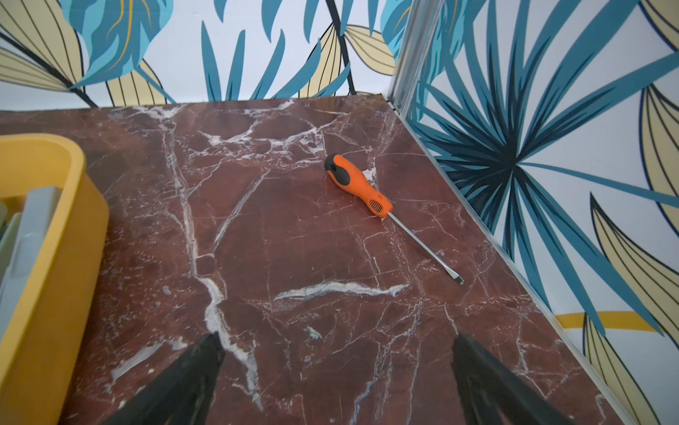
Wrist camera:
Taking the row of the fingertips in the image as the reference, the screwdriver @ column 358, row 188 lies above it.
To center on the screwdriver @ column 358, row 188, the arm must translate right.
